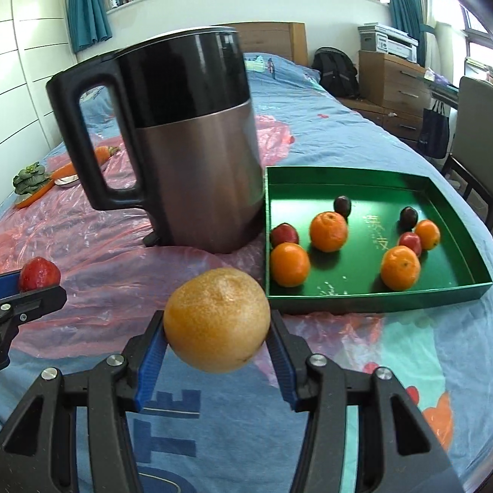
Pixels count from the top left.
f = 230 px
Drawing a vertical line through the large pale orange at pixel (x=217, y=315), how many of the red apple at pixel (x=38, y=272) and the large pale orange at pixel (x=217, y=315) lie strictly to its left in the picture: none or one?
One
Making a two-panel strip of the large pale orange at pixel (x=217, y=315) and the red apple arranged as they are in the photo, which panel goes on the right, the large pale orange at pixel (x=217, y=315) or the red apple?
The large pale orange
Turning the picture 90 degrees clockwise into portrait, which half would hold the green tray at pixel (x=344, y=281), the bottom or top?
Bottom
